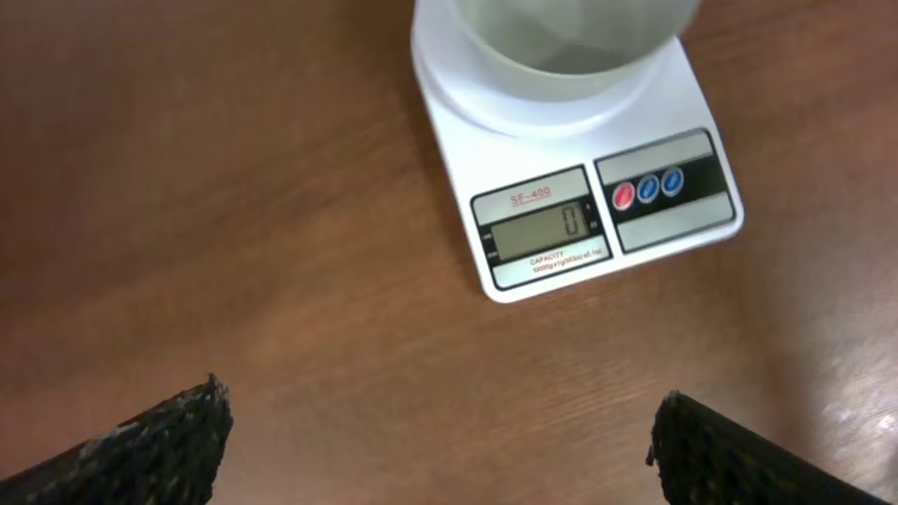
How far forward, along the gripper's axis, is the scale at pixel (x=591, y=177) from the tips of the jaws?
Roughly 7.0 inches.
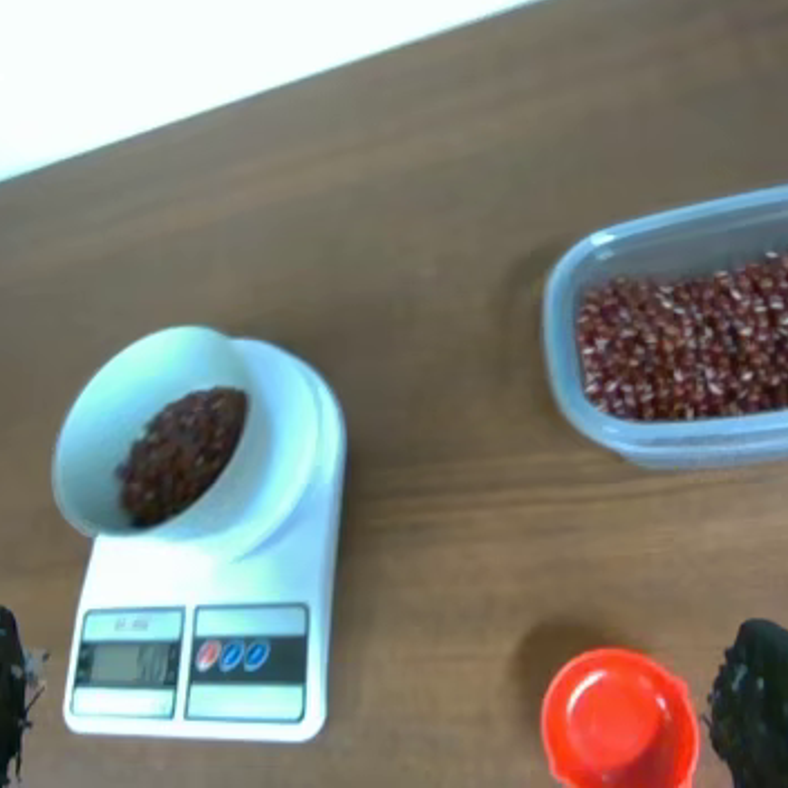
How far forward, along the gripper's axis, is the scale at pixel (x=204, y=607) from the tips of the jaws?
Roughly 9.0 inches.
